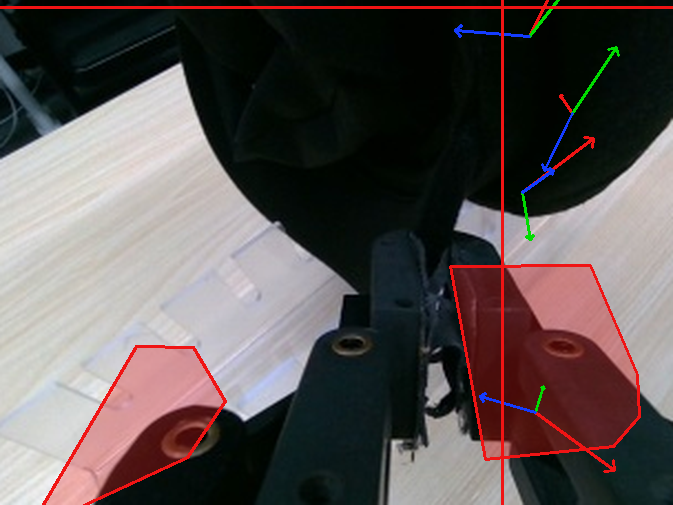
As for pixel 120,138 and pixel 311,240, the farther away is pixel 120,138.
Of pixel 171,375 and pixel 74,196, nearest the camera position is pixel 171,375.
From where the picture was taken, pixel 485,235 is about 292 millimetres away.
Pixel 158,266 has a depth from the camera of 337 millimetres.
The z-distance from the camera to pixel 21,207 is 402 millimetres.
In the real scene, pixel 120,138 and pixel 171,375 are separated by 267 millimetres, point to point.
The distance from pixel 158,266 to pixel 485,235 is 217 millimetres.
